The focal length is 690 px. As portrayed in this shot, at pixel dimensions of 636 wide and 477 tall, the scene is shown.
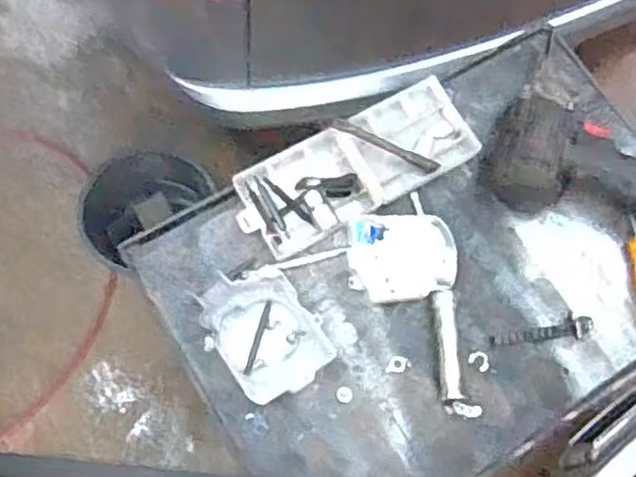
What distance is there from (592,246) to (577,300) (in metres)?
0.056

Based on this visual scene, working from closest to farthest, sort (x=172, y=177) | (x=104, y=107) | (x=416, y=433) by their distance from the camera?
(x=416, y=433), (x=172, y=177), (x=104, y=107)

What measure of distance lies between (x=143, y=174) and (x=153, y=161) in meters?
0.031

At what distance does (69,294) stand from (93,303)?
0.059 metres

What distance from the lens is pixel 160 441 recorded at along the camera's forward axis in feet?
4.375

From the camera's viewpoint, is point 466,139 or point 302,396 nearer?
point 302,396

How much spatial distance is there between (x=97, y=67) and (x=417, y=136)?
46.06 inches

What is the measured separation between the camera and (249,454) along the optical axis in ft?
1.833

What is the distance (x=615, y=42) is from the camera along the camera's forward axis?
68.43 inches

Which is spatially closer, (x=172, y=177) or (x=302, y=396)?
(x=302, y=396)

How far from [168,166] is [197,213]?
2.541 ft

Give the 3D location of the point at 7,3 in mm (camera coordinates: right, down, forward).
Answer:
(-753, -572, 1684)

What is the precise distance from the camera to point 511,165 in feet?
1.975

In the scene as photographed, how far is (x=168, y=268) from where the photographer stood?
1.963 feet

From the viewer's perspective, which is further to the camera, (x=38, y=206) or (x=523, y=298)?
(x=38, y=206)

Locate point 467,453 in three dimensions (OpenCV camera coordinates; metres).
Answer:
(0.121, 0.174, 0.560)

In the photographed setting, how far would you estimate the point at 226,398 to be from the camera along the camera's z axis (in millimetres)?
566

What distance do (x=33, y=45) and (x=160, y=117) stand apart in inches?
15.13

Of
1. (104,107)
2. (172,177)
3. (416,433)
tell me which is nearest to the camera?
(416,433)

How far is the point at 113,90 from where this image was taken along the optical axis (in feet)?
5.158

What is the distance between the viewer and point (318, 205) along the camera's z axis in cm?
61.2

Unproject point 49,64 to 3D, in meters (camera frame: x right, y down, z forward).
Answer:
(-0.625, -0.406, 1.613)

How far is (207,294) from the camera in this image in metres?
0.583
